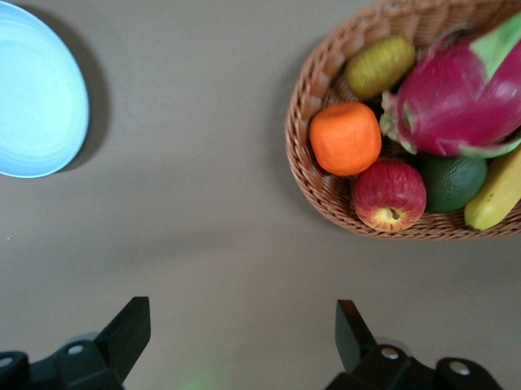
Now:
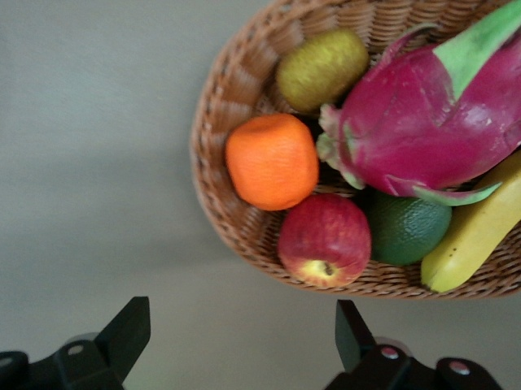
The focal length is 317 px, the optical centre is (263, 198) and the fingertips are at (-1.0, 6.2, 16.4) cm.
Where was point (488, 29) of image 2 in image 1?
[511, 26]
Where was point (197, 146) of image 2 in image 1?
[291, 130]
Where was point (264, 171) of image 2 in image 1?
[345, 144]
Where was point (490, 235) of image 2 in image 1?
[519, 183]
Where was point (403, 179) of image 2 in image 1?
[451, 141]
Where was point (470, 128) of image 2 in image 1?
[500, 99]
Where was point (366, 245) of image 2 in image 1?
[424, 194]
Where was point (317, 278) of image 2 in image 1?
[386, 223]
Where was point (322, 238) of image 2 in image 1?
[391, 189]
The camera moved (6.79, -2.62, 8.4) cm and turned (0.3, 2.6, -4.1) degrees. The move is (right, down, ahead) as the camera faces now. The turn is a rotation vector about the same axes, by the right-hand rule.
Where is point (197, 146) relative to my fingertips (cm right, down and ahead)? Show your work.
Match in image 1: (291, 130)
Lens distortion: small
Without the rotation = (291, 130) rotated by (-0.3, -2.6, 4.1) degrees = (281, 134)
Disparity in x = 281 - 197 = 84 px
Pixels from centre = 281 - 263 = 18 px
Depth = (focal length × move right - pixels from centre × move ahead) / disparity = (317 × 6.79 - 18 × 8.4) / 84 = (2152.43 - 151.2) / 84 = 2001.23 / 84 = 23.8 cm
Right of the camera = (x - centre x) × depth / focal length = (197 - 263) × 23.8 / 317 = -5.0 cm
Down from the camera = (y - centre y) × depth / focal length = (146 - 198) × 23.8 / 317 = -3.9 cm
Offset = (right, down, depth) - fingertips = (-5.0, -3.9, 23.8) - (-1.0, 6.2, 16.4) = (-4.0, -10.1, 7.4) cm
If I closed now, would that point be between the fingertips? no
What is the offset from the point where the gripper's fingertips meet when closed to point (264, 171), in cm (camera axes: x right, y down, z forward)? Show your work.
Match in image 1: (345, 144)
Lens distortion: small
Without the rotation = (345, 144) rotated by (-0.3, -2.6, 4.1) degrees = (333, 152)
Disparity in x = 333 - 264 = 69 px
Pixels from centre = 333 - 263 = 70 px
Depth = (focal length × move right - pixels from centre × move ahead) / disparity = (317 × 6.79 - 70 × 8.4) / 69 = (2152.43 - 588) / 69 = 1564.43 / 69 = 22.7 cm
Right of the camera = (x - centre x) × depth / focal length = (264 - 263) × 22.7 / 317 = 0.1 cm
Down from the camera = (y - centre y) × depth / focal length = (171 - 198) × 22.7 / 317 = -1.9 cm
Offset = (right, down, depth) - fingertips = (0.1, -1.9, 22.7) - (-1.0, 6.2, 16.4) = (1.1, -8.1, 6.3) cm
If I closed now, would that point be between the fingertips? no
